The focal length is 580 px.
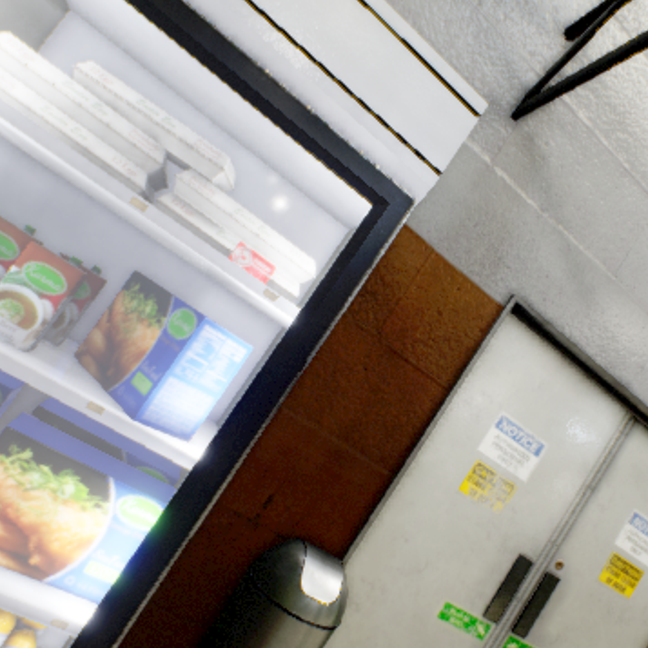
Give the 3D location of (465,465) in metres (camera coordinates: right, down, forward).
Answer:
(0.67, 0.67, 2.60)

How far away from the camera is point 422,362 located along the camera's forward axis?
2447 mm

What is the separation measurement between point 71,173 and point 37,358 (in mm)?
444

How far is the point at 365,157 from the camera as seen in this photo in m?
1.42

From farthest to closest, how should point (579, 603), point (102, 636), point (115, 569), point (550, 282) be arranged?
1. point (579, 603)
2. point (550, 282)
3. point (115, 569)
4. point (102, 636)

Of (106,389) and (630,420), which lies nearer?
(106,389)

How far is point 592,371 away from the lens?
2.67 metres

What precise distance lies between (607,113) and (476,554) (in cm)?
215

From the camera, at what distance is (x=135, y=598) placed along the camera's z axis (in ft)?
4.42

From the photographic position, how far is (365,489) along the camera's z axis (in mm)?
2413

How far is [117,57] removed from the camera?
76.8 inches

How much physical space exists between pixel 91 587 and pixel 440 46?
2.25 metres

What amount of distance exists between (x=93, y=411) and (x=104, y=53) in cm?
115

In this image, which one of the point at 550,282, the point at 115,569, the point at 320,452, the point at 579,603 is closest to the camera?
the point at 115,569

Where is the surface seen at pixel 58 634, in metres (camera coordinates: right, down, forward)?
(-0.84, 1.02, 1.96)

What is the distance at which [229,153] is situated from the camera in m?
2.02

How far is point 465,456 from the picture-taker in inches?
102

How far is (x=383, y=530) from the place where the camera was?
8.28 ft

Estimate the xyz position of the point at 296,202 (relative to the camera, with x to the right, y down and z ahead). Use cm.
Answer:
(-7, -40, 207)

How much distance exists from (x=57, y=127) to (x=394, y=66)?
78 cm

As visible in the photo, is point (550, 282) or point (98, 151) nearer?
point (98, 151)

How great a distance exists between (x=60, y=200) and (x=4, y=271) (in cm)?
45

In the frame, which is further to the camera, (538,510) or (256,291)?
(538,510)
